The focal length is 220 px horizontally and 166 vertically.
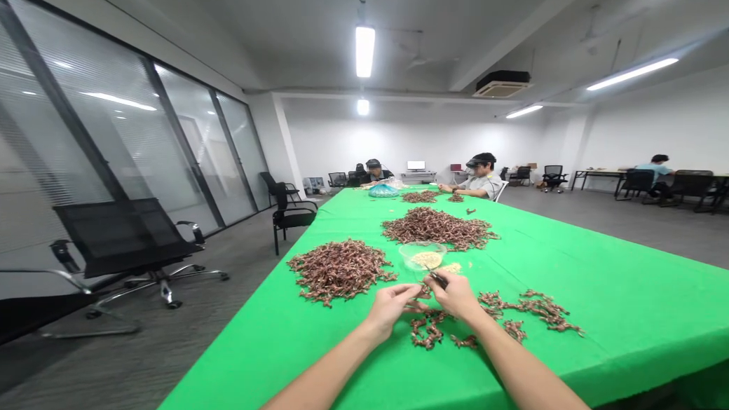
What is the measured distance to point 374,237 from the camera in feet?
3.02

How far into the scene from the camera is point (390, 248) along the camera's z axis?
786mm

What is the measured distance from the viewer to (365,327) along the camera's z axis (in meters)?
0.32

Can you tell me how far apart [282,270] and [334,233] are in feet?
1.19

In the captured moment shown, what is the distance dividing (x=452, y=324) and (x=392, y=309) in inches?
5.31

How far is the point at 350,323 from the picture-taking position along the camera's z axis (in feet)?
1.38

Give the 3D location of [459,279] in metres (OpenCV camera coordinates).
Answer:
(0.172, 0.182, 0.365)

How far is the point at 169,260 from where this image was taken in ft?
6.51

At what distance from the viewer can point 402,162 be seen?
671.2 cm

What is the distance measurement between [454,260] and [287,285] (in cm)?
47.1

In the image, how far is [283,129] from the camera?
5.53 meters

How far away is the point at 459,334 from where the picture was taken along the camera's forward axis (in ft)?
1.09

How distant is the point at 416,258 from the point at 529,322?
355mm

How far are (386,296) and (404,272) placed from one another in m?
0.22

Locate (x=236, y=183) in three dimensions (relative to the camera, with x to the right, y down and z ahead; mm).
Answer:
(-3233, -702, 6822)

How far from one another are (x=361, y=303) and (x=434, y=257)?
27.7 cm

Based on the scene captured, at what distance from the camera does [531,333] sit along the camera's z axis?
30.8 cm

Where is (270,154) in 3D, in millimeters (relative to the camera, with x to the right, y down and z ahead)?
(-1822, -1322, 5212)
